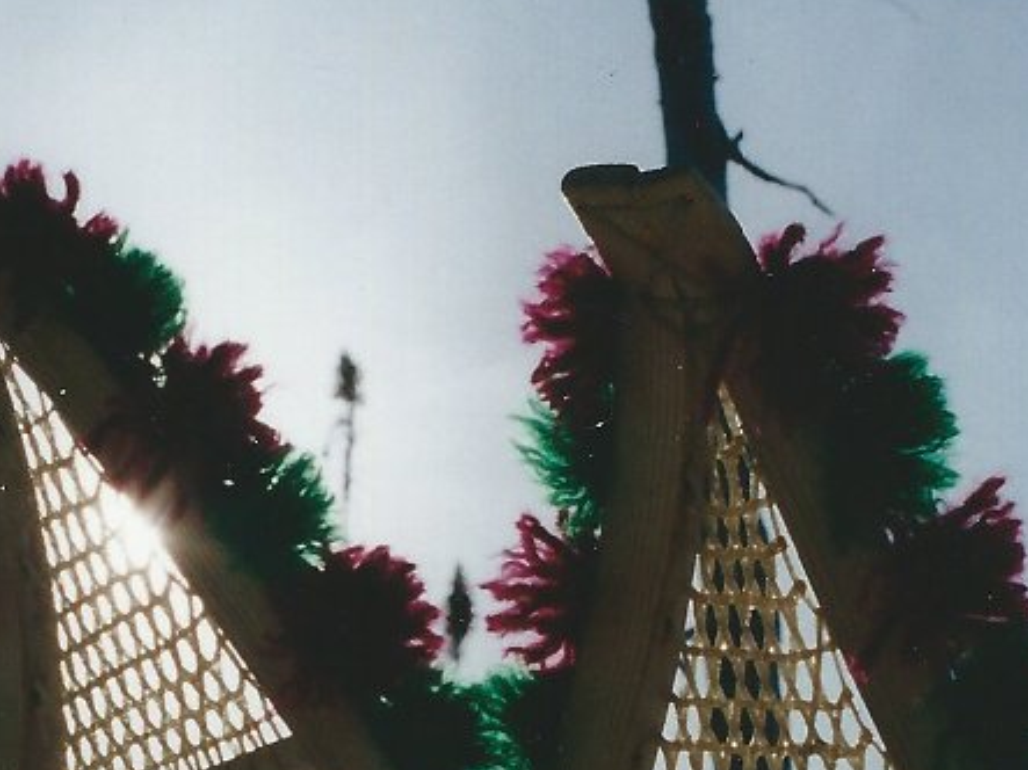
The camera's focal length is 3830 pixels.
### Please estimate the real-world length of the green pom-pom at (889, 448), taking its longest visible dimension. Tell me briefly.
The overall length of the green pom-pom at (889, 448) works out to 4.5 cm.

